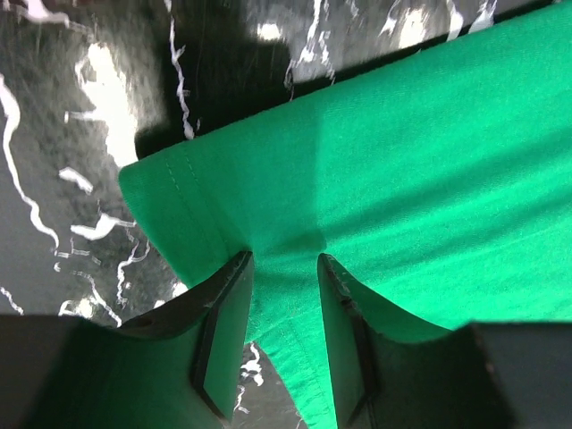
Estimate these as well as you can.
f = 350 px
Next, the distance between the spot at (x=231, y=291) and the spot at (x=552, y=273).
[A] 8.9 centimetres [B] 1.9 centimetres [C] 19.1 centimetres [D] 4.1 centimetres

[C] 19.1 centimetres

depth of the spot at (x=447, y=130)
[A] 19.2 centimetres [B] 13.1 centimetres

[B] 13.1 centimetres

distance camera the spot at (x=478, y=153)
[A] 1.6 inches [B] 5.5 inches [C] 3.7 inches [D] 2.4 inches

[B] 5.5 inches

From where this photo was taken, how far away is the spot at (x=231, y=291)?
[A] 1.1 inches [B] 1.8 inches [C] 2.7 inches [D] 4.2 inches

[D] 4.2 inches

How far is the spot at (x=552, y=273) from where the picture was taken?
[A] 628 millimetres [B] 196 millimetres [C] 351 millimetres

[B] 196 millimetres

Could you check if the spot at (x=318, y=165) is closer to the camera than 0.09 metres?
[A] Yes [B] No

[B] No

